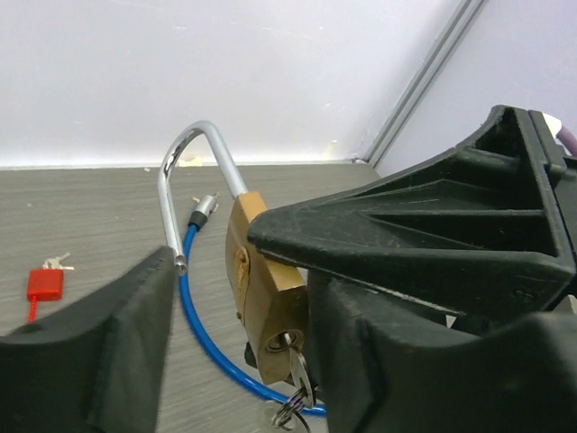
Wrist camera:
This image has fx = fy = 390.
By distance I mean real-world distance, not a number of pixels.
The direct distance between point [395, 131] and point [327, 172] works out to 19.1 cm.
From the lens, point [300, 287] is about 11.3 cm away.
Point [208, 262] has a depth from the camera of 52.3 cm.
Point [395, 131] sits deeper in the scene than point [407, 228], by 75.5 cm.
